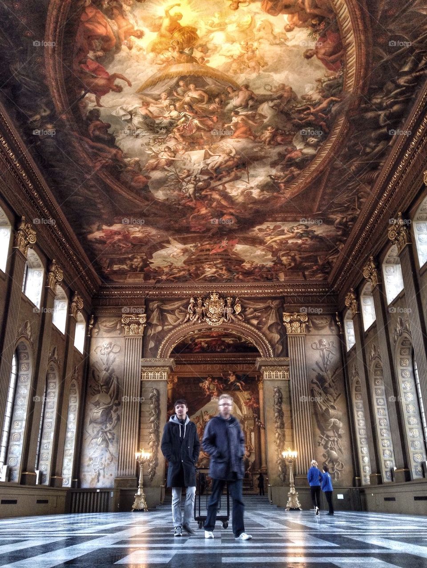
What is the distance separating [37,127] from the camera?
13.7 m

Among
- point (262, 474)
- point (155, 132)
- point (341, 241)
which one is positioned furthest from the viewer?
point (262, 474)

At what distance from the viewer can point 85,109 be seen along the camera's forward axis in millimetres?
13508

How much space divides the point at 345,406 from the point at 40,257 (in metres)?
13.2

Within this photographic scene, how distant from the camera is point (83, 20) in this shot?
11.2 metres

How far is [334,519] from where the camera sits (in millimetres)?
10844

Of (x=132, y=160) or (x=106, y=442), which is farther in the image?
(x=106, y=442)

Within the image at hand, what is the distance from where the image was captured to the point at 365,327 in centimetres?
1930

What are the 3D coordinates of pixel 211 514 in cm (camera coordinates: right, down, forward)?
(-2, 243, 535)

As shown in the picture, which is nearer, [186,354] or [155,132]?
[155,132]

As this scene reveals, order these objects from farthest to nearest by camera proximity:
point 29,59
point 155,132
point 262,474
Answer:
point 262,474 > point 155,132 > point 29,59

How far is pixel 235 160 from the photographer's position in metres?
15.5

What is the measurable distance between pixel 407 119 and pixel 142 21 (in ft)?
23.5

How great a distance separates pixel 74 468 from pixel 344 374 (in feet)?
37.5

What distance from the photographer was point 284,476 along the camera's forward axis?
19.8 meters

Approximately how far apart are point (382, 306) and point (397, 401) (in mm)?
3156

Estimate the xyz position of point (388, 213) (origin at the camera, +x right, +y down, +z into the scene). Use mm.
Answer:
(5523, -2218, 16062)

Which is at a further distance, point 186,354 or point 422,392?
point 186,354

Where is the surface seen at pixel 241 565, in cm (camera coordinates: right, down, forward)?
(18, 183, 330)

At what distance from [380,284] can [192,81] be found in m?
9.13

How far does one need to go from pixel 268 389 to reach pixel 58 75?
46.7ft

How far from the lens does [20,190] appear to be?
1466 cm

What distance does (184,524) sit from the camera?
6.39 metres
